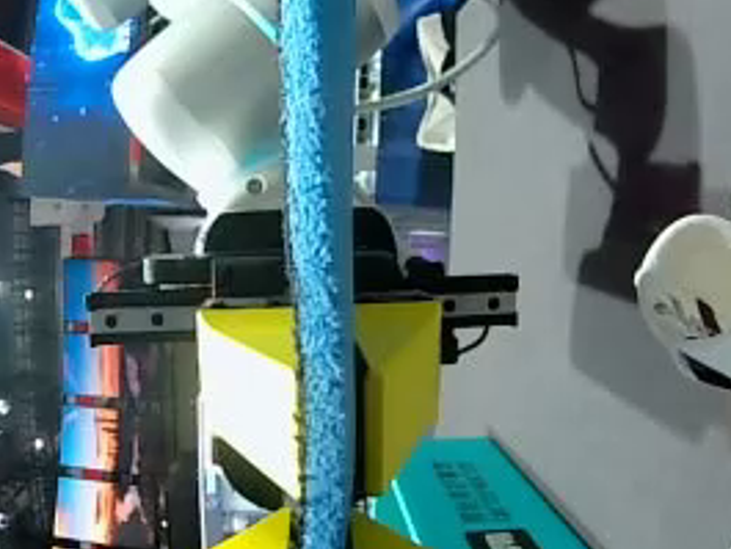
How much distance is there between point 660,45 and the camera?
1.152 ft

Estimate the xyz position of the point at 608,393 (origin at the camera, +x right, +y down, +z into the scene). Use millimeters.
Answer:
(190, 91, 422)

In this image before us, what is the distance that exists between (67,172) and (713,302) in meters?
2.461

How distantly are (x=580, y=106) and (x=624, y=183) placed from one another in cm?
10.7

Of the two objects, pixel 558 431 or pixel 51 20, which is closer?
pixel 558 431

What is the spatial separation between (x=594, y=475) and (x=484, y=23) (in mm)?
611

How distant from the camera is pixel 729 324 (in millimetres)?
125

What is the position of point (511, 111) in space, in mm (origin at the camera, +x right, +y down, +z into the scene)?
(173, -193, 659)

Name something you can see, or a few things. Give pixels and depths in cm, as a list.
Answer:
- blue insole (307,59): 6.8 cm

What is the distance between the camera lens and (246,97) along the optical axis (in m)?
0.308

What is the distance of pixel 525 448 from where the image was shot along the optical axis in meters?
0.575

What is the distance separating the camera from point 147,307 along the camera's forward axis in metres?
0.168

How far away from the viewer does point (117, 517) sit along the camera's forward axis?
19.354 ft

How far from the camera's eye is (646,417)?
36.5 centimetres

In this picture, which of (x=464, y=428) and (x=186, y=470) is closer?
(x=464, y=428)

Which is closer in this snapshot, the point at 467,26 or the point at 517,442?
the point at 517,442

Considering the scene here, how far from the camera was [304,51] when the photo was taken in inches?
2.67

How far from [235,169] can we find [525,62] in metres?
0.426
